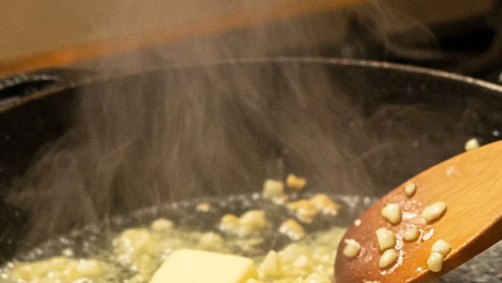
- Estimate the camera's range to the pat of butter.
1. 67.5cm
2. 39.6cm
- 1
